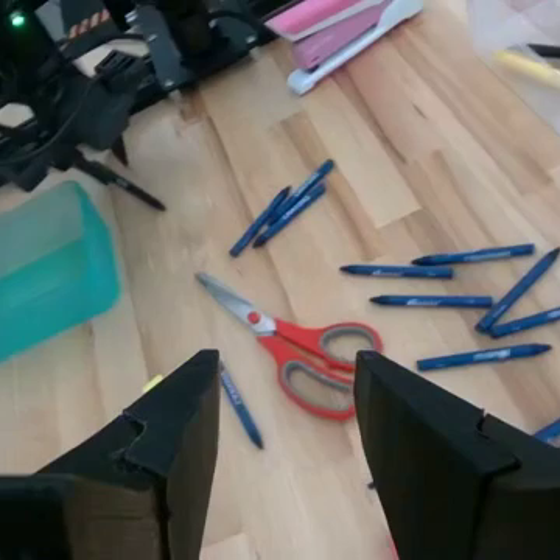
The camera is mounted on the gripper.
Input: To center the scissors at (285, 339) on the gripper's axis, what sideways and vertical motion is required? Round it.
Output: right: 2 centimetres, down: 13 centimetres
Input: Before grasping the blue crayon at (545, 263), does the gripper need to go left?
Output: nope
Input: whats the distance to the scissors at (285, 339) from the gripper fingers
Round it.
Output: around 30 centimetres
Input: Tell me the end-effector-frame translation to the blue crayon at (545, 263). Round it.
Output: right: 21 centimetres, down: 6 centimetres, forward: 25 centimetres
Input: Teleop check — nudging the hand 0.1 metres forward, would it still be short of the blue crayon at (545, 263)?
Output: yep
